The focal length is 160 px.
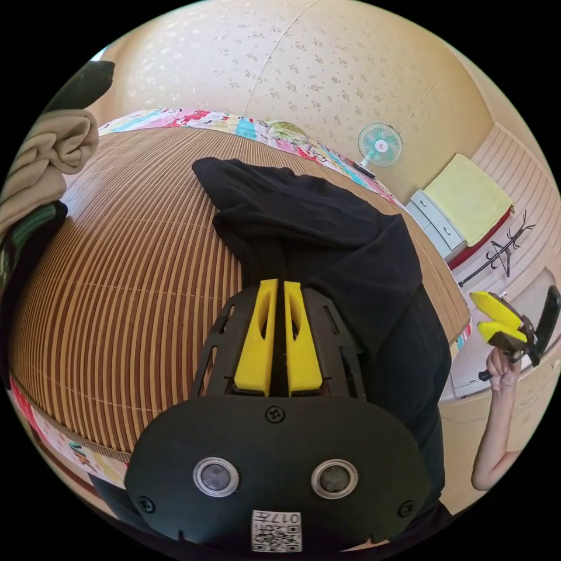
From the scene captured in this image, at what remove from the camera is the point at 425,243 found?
0.690 m

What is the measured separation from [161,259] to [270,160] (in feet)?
1.573

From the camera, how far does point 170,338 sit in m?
0.114

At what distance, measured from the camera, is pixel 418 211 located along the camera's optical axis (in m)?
1.560

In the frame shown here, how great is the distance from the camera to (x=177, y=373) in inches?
4.06

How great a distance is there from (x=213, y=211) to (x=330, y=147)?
1650 millimetres

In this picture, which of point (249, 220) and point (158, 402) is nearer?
point (158, 402)

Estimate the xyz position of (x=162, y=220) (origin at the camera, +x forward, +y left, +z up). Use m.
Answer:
(0.164, 0.151, 0.082)

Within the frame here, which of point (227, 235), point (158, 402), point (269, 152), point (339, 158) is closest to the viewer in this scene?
point (158, 402)

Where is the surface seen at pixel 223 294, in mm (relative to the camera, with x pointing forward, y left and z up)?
(155, 59, -8)

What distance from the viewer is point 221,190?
0.648 feet

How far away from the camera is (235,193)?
19.9 cm

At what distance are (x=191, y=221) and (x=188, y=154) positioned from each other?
0.899 feet

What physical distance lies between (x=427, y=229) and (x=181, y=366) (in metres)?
2.427

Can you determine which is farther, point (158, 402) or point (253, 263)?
point (253, 263)

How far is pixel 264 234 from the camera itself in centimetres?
19.3

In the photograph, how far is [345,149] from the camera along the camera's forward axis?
1210 mm

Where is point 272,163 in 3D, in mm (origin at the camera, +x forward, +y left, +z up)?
(424, 35, 377)

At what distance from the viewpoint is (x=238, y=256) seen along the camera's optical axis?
18.0 cm

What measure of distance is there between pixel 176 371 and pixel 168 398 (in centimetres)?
2.3

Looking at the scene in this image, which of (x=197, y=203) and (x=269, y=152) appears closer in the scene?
(x=197, y=203)

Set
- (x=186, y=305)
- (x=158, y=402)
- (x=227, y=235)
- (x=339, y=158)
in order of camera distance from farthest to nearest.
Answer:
(x=339, y=158)
(x=227, y=235)
(x=186, y=305)
(x=158, y=402)

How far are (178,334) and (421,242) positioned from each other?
1.023 m
